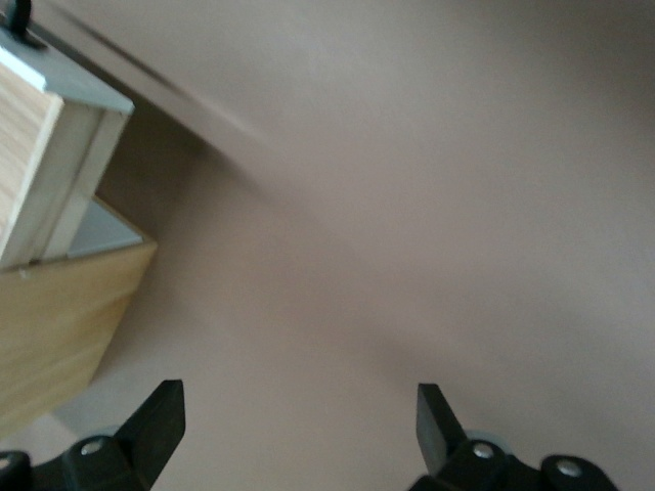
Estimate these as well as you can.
the spot at pixel x=585, y=243 distance from lens: 13.8 inches
the spot at pixel x=526, y=430 depth estimate: 15.5 inches
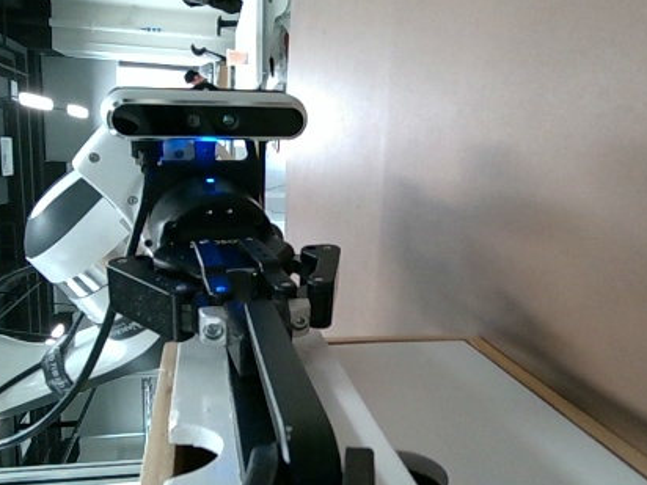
the spot at pixel x=500, y=41 distance from lens: 15.0 inches
the spot at pixel x=319, y=386 depth estimate: 9.0 inches
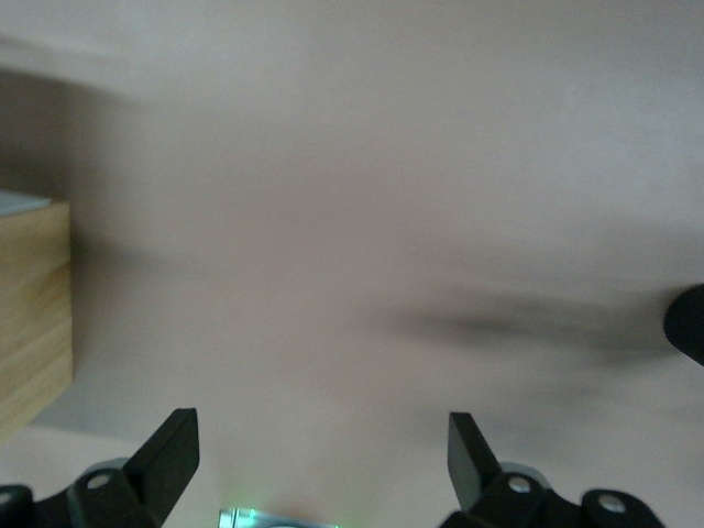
the spot at pixel x=554, y=286 distance from lens: 20.6 inches
the spot at pixel x=627, y=86 depth estimate: 17.9 inches
